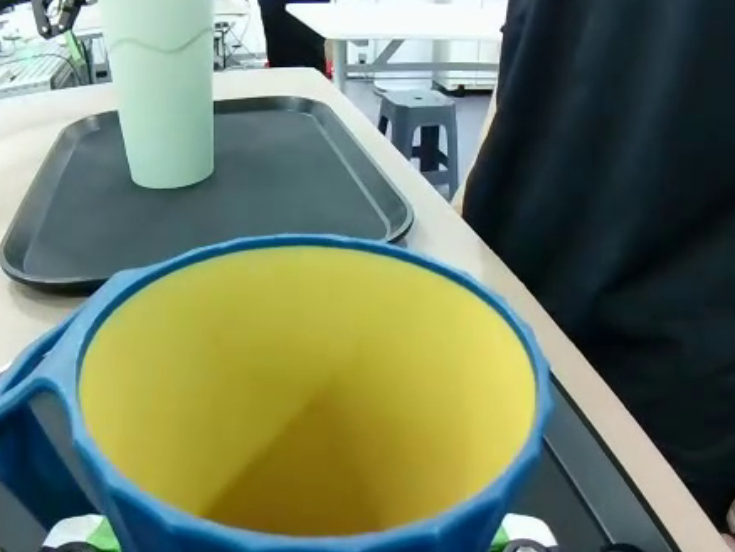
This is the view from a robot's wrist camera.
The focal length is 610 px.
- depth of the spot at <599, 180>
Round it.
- 36 cm
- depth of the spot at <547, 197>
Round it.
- 39 cm
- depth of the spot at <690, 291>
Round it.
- 33 cm
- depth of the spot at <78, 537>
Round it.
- 9 cm
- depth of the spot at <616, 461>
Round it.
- 22 cm
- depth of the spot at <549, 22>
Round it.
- 36 cm
